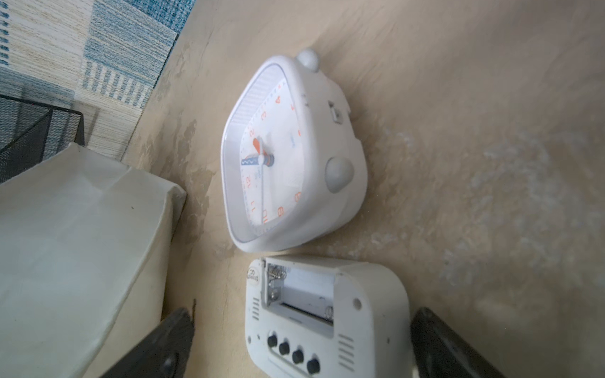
The table @ (481, 125) has a depth from the camera of 101 mm.
The white digital alarm clock @ (327, 328) lies at roughly 108 mm from the camera.
In this image, the depth of the surface at (526, 60) is roughly 93 mm.
In camera coordinates, the surface at (479, 325) has a depth of 95 mm.
Along the camera's viewing axis, the surface at (268, 75) is 135 mm out.
From where the picture was taken, the surface at (31, 86) is about 440 mm away.
Of the surface at (242, 259) and the surface at (471, 356), the camera is closer to the surface at (471, 356).
